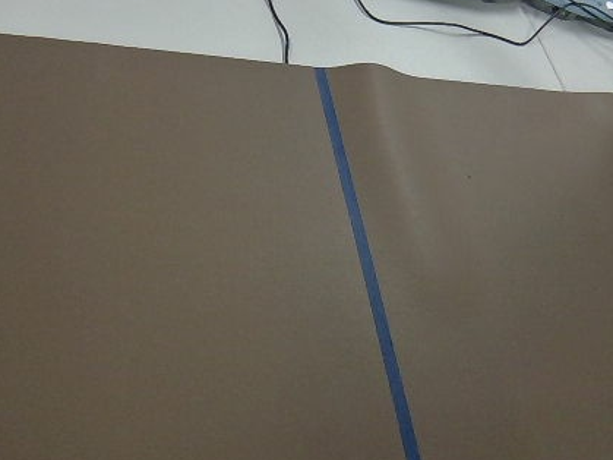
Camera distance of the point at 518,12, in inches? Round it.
Its depth is about 37 inches.
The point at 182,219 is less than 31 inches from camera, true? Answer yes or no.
Yes
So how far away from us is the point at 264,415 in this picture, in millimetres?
It's roughly 425 millimetres from the lens.
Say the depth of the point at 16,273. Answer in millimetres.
It's roughly 424 millimetres from the lens.
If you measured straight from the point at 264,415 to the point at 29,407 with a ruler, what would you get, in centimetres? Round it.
13 centimetres or so.
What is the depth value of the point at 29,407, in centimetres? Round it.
39 centimetres or so.
